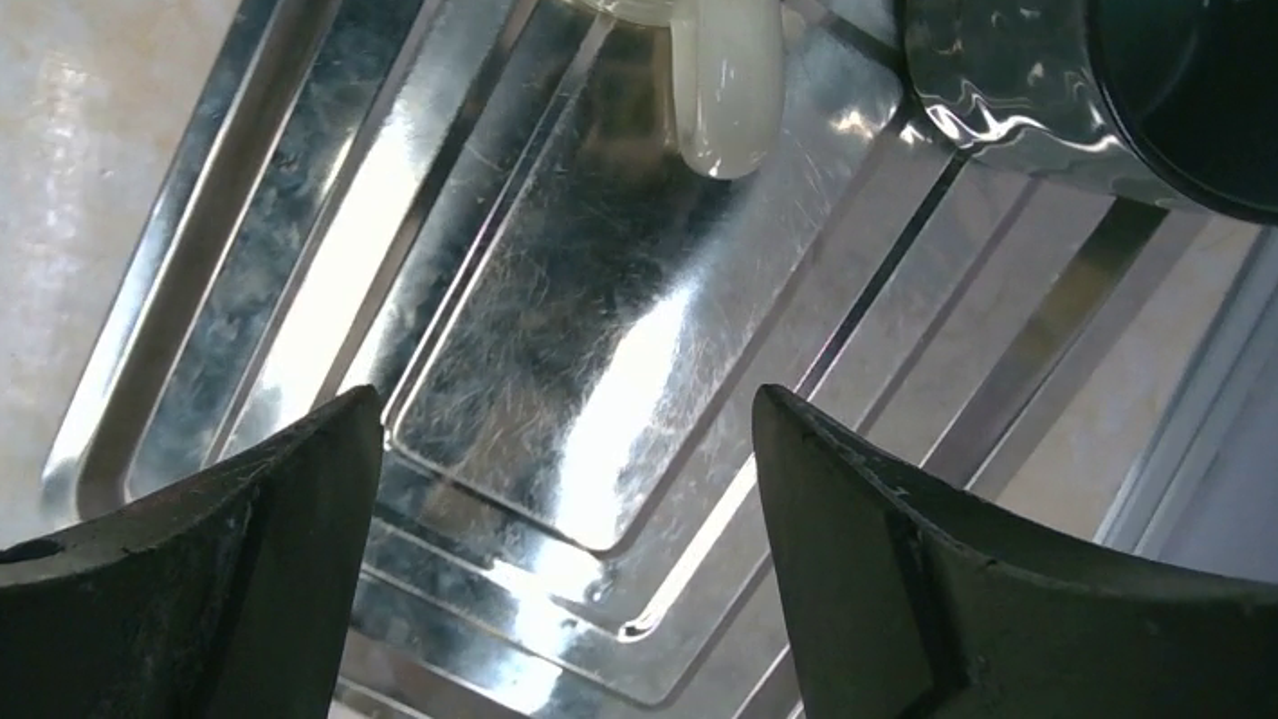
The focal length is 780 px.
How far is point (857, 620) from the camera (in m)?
0.094
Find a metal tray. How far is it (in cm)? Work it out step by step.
Pixel: (442, 233)
Endpoints: (207, 87), (1034, 443)
Span in pixels = sqrt((1034 - 207)^2 + (443 - 87)^2) = 900 px
True span ≈ 27.4 cm
Distance = focal length * true span / span in pixels = 780 * 27.4 / 900 = 23.7 cm
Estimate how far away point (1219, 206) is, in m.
0.139
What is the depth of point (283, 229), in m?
0.231
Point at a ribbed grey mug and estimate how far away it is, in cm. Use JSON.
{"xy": [1131, 11], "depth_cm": 21.2}
